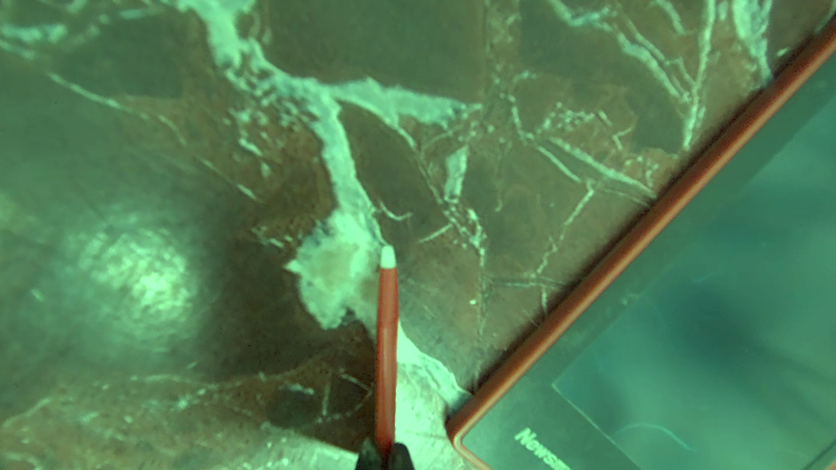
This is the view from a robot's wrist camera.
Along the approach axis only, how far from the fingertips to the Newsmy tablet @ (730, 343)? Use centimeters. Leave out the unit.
2.5
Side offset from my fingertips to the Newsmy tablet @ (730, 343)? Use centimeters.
right by 10.0
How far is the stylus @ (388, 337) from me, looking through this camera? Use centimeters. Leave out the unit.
8.3
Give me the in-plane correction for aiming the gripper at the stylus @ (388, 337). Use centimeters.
right by 0.1 and up by 3.3
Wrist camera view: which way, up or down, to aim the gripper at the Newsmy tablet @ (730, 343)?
up
